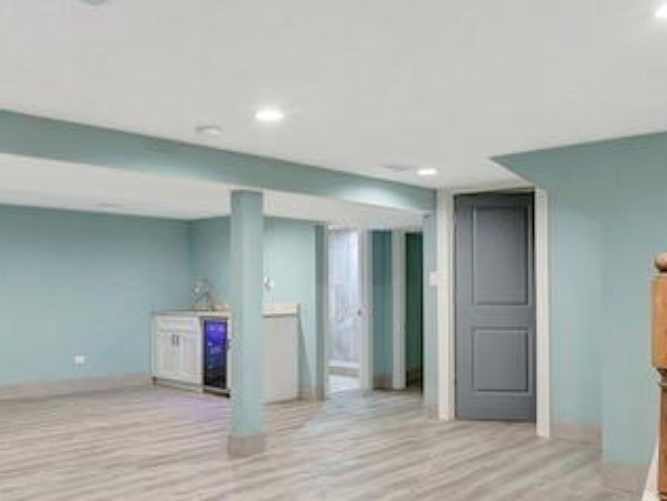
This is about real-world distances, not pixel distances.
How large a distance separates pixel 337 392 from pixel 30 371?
397cm

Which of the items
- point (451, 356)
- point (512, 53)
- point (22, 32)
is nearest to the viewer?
point (22, 32)

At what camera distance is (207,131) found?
427 cm

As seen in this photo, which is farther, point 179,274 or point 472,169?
point 179,274

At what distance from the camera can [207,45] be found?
9.15 feet

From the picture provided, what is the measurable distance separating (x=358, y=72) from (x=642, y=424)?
10.4 feet

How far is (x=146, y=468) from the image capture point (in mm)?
4734

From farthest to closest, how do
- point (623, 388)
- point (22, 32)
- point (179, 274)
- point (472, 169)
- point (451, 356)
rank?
point (179, 274) > point (451, 356) > point (472, 169) > point (623, 388) > point (22, 32)

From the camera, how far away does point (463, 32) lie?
284 centimetres

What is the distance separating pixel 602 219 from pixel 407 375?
4935 millimetres

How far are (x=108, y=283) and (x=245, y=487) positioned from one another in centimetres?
508

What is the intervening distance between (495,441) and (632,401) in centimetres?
159

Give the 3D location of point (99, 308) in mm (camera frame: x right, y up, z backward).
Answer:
(-3156, -782, -8528)

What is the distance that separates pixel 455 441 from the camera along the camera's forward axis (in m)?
6.14

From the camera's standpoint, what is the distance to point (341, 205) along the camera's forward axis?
6426 millimetres

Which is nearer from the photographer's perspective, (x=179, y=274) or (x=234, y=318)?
(x=234, y=318)

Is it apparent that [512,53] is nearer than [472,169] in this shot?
Yes

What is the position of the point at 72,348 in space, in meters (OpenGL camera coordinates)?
(-3.42, -1.29, -8.19)

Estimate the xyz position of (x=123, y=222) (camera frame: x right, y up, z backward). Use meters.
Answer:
(-2.94, 0.40, -8.91)

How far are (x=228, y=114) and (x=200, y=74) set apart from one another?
74 centimetres

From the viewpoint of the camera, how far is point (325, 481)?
4.65 meters

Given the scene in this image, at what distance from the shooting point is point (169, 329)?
877 cm

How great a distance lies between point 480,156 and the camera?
5467mm
